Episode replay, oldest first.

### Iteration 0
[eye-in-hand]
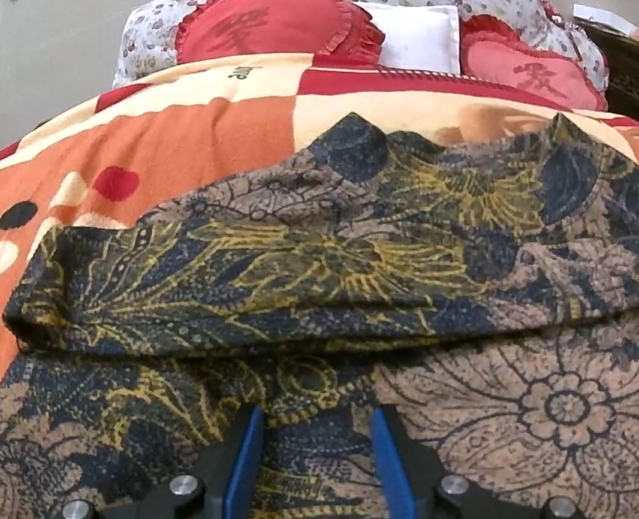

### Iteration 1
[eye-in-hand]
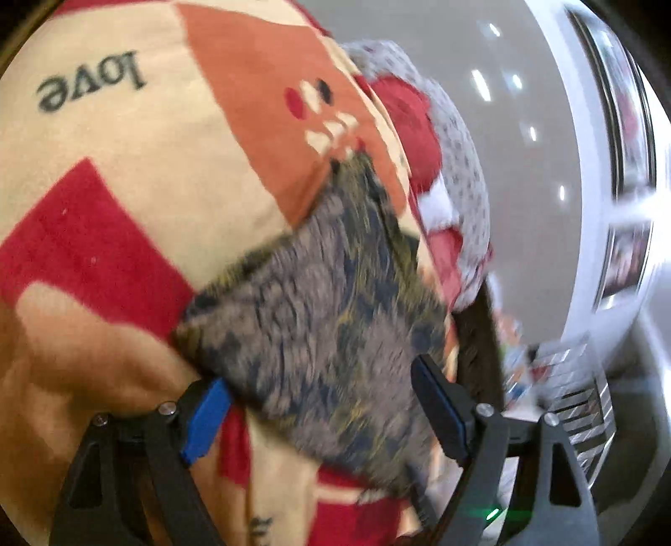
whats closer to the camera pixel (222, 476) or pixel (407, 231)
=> pixel (222, 476)
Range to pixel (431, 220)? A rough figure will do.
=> 883 mm
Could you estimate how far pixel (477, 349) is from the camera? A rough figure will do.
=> 1207 mm
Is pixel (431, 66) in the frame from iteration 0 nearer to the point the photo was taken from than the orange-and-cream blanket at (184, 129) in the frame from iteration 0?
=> nope
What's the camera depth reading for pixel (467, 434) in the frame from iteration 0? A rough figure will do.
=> 99 mm
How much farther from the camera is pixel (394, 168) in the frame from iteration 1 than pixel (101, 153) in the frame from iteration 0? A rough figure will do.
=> 118 mm
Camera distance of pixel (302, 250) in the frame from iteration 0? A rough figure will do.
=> 135 mm
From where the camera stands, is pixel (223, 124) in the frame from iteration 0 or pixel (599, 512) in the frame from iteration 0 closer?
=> pixel (599, 512) in the frame from iteration 0
